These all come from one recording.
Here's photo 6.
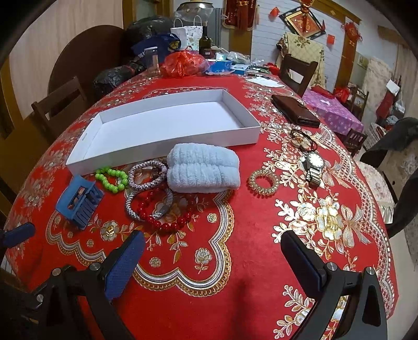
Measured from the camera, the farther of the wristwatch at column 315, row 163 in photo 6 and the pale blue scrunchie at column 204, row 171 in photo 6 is the wristwatch.
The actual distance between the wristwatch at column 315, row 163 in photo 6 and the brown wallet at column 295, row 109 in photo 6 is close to 21 centimeters.
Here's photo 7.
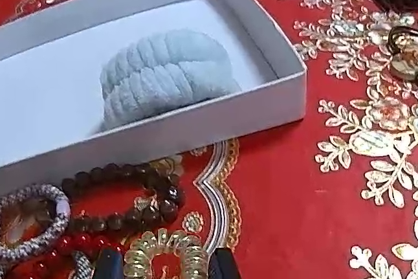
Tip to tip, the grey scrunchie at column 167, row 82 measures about 8 centimeters.
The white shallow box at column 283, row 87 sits 21 centimeters from the camera.
